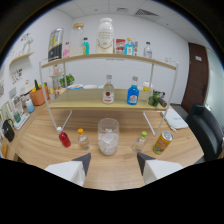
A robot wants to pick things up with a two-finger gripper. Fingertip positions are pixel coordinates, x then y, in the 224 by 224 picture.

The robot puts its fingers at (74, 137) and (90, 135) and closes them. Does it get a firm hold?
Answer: Yes

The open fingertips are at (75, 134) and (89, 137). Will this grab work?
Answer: Yes

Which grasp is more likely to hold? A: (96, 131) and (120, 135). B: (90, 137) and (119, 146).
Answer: A

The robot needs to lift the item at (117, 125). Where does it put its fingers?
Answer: [[95, 131], [121, 132]]

